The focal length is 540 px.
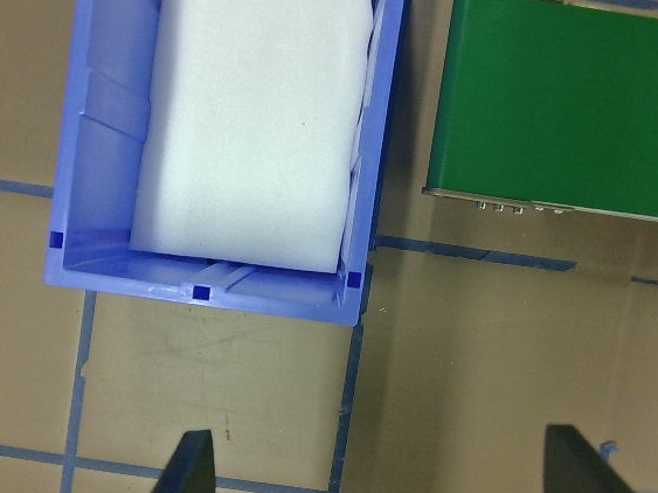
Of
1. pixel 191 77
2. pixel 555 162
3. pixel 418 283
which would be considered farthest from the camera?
pixel 418 283

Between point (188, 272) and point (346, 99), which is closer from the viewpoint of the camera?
point (188, 272)

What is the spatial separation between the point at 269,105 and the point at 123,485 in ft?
1.19

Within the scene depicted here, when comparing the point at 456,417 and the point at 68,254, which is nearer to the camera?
the point at 68,254

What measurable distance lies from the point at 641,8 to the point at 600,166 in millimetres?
175

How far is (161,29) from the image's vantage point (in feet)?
1.45

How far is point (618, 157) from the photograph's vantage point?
404 millimetres

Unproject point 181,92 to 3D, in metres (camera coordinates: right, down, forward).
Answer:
(-0.120, -0.126, 0.444)

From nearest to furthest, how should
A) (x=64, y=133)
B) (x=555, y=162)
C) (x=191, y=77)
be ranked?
(x=64, y=133)
(x=555, y=162)
(x=191, y=77)

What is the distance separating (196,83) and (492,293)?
31.0 cm

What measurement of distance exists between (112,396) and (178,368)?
0.212ft

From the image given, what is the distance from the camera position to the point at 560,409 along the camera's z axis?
484 millimetres

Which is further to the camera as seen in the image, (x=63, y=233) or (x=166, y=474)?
(x=63, y=233)

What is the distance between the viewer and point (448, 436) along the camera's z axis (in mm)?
486

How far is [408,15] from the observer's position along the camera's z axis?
0.47 metres

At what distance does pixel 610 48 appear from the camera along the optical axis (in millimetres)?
400

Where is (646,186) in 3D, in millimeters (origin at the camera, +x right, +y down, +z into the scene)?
(240, -45, 405)

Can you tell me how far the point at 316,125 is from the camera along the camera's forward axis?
445mm

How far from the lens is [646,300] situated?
478 mm

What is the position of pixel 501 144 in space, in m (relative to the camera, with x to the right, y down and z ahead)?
(0.130, -0.077, 0.404)

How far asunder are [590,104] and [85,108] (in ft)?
1.17

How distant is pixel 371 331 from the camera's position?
18.99 inches

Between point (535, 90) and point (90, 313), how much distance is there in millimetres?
416
